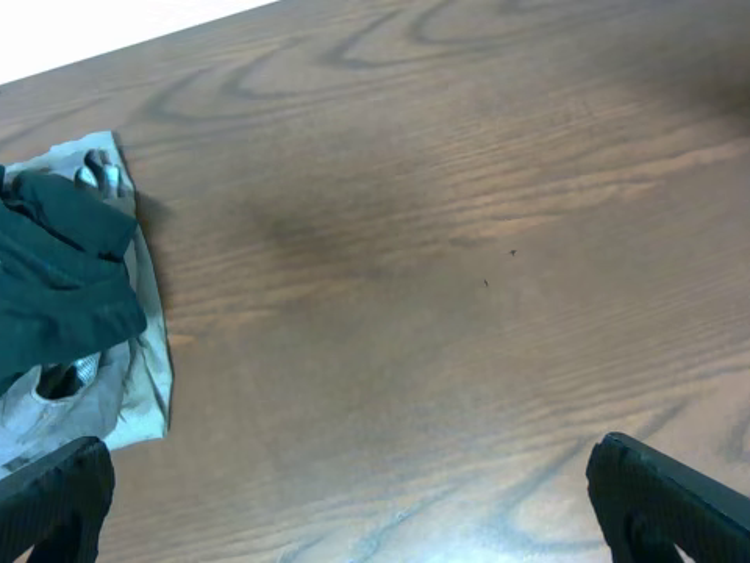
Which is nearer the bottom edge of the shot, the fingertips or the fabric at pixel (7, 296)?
The fingertips are closer to the bottom edge than the fabric at pixel (7, 296).
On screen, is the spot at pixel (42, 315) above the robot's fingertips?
Yes.
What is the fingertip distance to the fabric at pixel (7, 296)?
Estimated at 35.6 centimeters.
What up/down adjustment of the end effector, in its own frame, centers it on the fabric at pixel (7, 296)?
You'd move 9.3 centimeters down.
